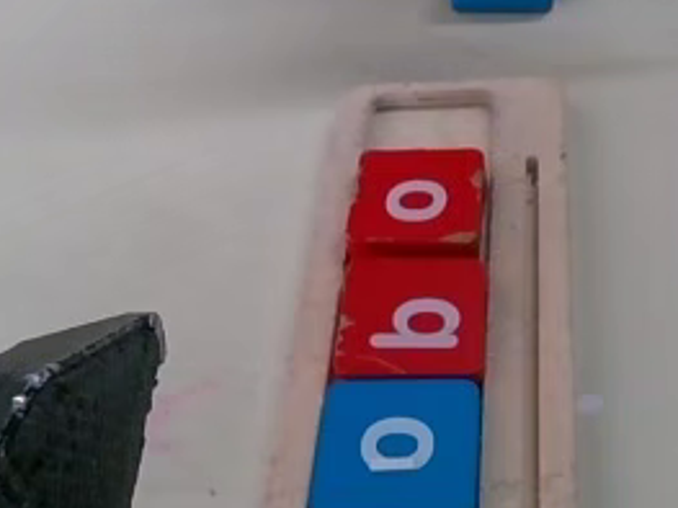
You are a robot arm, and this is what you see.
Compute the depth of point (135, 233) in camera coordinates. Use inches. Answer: About 9.7 in
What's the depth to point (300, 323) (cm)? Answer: About 22.0 cm
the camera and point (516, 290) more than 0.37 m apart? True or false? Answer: False
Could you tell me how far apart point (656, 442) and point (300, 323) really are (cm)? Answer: About 7.8 cm
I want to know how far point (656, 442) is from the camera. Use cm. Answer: About 19.1 cm
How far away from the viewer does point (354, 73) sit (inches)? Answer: About 11.0 in
